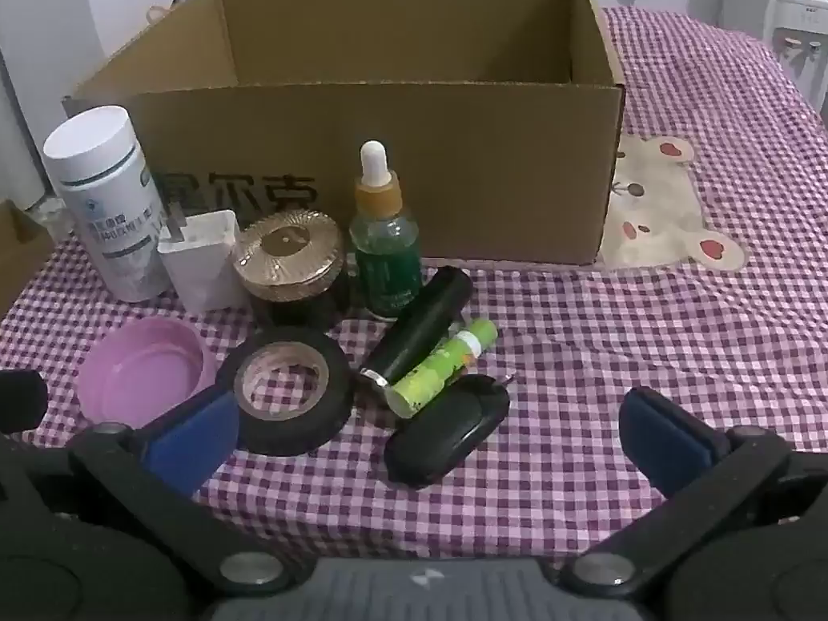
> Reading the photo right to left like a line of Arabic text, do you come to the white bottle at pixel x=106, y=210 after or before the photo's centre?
after
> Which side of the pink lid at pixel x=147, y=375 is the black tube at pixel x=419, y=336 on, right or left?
right
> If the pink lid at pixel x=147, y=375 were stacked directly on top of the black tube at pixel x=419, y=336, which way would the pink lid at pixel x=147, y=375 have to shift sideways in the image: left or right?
right
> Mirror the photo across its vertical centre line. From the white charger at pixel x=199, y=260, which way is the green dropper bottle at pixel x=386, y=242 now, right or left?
left
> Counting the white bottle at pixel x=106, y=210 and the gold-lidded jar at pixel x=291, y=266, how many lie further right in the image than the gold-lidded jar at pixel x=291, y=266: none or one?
none
